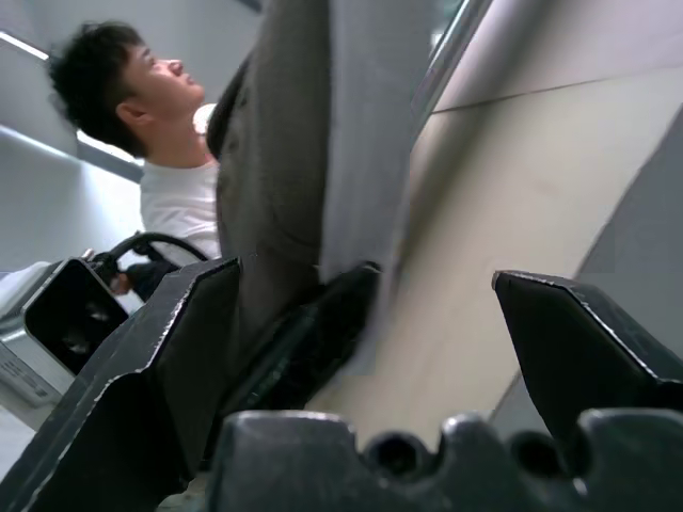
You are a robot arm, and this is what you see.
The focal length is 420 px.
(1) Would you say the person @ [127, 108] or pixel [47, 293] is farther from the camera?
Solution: person @ [127, 108]
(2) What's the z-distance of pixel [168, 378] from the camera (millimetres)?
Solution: 61
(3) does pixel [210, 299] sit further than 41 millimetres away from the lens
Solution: yes
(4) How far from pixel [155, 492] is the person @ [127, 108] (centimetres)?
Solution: 90.7
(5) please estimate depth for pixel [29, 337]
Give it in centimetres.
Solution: 13.5
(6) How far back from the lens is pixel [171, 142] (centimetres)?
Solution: 87.3
